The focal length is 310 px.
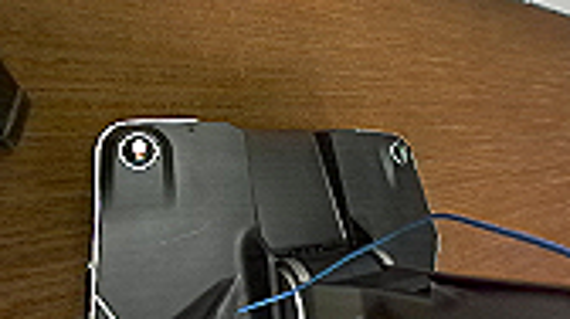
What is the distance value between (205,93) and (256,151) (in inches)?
11.77

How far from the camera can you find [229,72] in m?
0.87

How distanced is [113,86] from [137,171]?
412 millimetres

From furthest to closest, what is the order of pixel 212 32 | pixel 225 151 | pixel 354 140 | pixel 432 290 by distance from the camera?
pixel 212 32 > pixel 354 140 > pixel 225 151 > pixel 432 290

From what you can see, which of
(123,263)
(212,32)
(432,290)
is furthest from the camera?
(212,32)

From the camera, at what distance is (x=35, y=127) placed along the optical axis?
0.64 metres

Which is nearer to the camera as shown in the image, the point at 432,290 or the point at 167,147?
the point at 432,290

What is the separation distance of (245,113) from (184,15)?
1.282 ft

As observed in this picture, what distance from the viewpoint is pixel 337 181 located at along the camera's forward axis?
0.62 meters

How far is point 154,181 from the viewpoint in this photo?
46.6 centimetres

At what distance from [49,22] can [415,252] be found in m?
0.99

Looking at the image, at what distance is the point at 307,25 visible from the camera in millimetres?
995

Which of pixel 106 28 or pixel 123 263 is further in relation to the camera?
pixel 106 28

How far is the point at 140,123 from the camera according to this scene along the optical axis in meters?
0.48

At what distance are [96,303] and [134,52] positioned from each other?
629 mm

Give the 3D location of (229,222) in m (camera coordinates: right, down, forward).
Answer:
(-0.089, 0.100, 0.489)

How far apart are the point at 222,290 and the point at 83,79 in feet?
2.68

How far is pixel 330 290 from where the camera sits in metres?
0.38

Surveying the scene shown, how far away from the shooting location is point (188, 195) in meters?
0.48

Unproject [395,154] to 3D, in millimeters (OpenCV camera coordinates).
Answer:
(251, -12, 700)

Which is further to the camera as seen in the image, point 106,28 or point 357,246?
point 106,28

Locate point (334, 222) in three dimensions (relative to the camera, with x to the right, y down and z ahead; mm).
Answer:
(98, 124, 612)

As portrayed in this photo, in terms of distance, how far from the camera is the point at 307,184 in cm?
62.0
